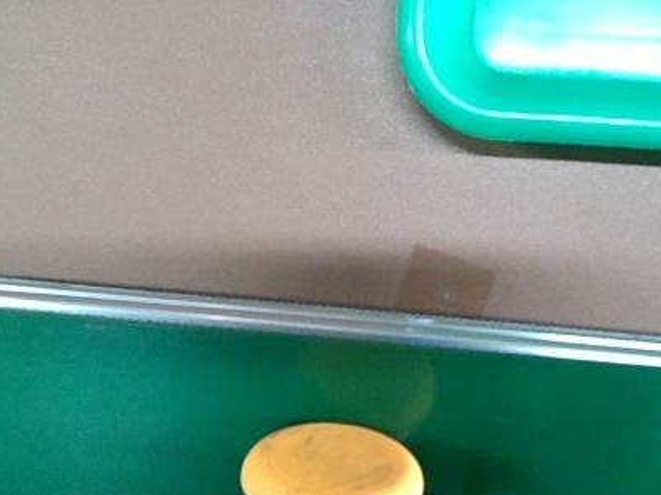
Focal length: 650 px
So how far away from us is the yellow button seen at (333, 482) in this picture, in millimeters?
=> Around 129 mm
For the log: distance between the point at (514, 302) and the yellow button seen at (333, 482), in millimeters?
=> Around 106 mm
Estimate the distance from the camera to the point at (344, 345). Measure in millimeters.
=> Around 152 mm
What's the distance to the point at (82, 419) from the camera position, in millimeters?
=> Around 168 mm
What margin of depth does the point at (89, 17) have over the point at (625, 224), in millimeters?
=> Around 31 mm
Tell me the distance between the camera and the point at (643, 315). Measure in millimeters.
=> Around 202 mm
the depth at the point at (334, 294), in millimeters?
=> Around 223 mm
